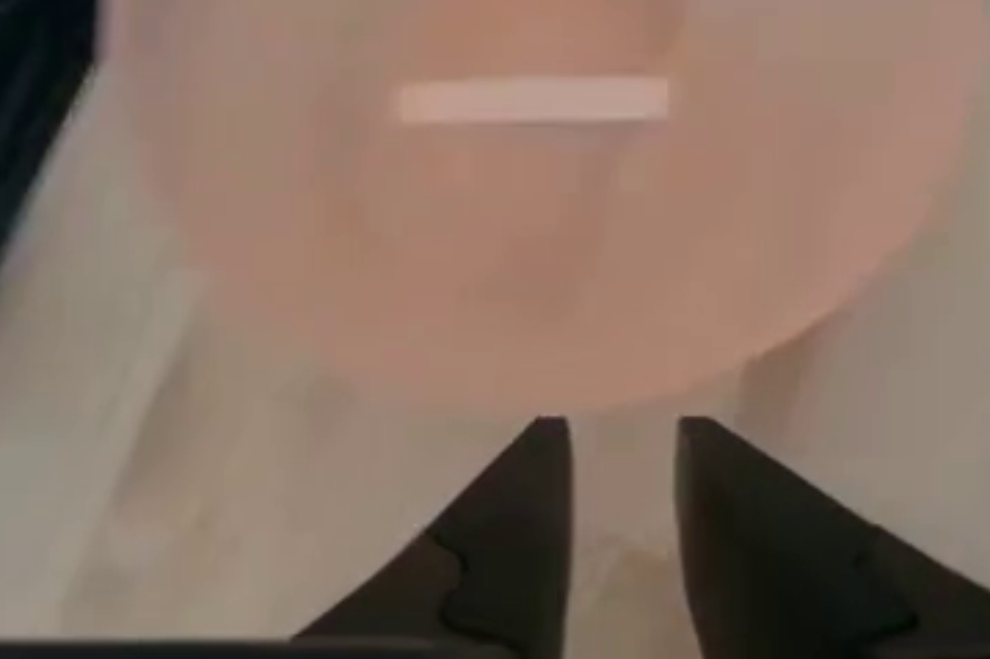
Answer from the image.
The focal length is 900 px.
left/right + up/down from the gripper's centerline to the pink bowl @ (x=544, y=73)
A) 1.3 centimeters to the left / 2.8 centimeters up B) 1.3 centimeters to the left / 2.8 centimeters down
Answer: A) 1.3 centimeters to the left / 2.8 centimeters up
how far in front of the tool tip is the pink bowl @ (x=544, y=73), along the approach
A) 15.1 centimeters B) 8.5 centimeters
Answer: A) 15.1 centimeters
